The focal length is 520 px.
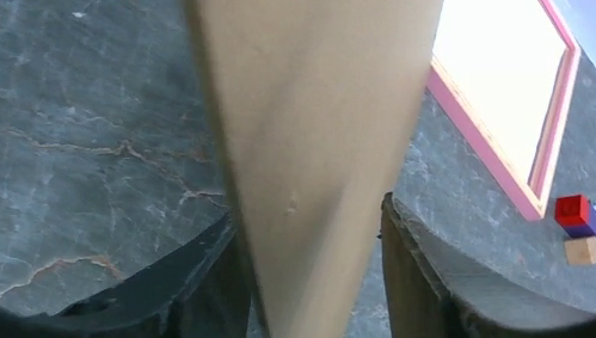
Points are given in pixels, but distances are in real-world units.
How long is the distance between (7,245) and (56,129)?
0.06 meters

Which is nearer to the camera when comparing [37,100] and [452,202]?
[37,100]

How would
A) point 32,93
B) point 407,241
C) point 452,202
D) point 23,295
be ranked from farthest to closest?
point 452,202, point 32,93, point 23,295, point 407,241

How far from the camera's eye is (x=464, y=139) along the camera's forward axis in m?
0.53

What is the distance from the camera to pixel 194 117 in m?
0.34

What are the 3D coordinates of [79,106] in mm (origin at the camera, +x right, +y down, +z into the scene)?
(-122, -35, 293)

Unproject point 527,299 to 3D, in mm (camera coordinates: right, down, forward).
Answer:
(35, 20, 77)

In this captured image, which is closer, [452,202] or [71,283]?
[71,283]

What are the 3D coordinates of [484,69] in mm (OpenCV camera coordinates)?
(216, -115, 582)

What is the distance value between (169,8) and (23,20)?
9.0 centimetres

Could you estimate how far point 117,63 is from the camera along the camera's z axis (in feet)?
1.02

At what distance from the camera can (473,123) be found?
51.6 centimetres

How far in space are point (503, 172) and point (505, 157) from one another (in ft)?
0.06

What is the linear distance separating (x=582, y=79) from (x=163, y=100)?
2.315ft

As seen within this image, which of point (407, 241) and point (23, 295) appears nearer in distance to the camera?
point (407, 241)

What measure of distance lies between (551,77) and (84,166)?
2.088 ft

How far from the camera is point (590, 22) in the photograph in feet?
2.59

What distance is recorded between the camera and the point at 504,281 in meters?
0.09

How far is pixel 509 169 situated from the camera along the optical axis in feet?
1.77

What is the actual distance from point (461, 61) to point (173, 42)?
0.34m

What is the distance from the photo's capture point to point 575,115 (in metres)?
0.73

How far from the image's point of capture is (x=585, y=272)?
0.64 metres

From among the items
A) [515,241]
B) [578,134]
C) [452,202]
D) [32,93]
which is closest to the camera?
[32,93]
